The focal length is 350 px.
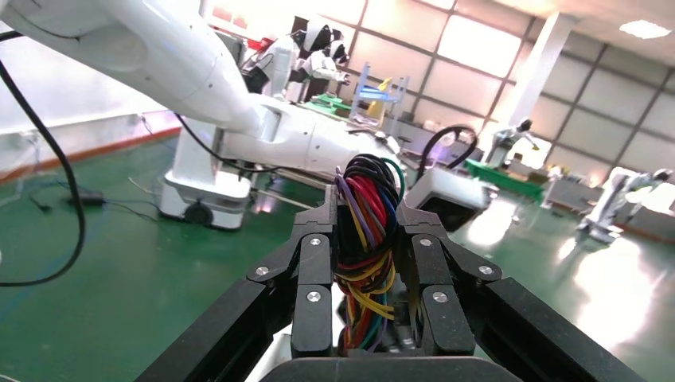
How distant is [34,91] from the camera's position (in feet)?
7.616

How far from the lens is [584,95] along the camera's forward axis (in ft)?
23.399

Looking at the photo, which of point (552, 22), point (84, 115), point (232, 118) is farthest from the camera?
point (552, 22)

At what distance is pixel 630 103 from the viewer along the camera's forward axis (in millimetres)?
7053

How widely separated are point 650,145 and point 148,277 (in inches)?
370.01

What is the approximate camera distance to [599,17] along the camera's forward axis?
242.76 inches

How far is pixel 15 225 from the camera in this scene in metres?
1.993

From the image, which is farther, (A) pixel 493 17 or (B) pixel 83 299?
(A) pixel 493 17

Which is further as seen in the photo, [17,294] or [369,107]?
[369,107]

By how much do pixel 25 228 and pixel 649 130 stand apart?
9866 mm

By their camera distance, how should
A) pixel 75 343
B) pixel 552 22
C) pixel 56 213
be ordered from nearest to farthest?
1. pixel 75 343
2. pixel 56 213
3. pixel 552 22

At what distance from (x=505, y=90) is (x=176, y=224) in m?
7.225

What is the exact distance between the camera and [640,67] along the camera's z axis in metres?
6.833

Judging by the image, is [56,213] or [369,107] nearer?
[56,213]

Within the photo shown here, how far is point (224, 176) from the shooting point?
2682 millimetres

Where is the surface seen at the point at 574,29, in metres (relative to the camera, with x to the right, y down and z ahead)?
(4.549, -3.223, 6.675)

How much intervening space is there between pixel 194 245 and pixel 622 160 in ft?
28.704

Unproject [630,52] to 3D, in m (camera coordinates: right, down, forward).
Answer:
(5.706, -2.811, 6.769)

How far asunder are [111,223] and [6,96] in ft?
3.253

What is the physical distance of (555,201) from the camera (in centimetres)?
682.1

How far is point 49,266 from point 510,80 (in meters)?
8.040

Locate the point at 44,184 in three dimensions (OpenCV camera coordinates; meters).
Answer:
(-2.107, -0.076, 2.448)

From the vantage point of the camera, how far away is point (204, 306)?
73.62 inches
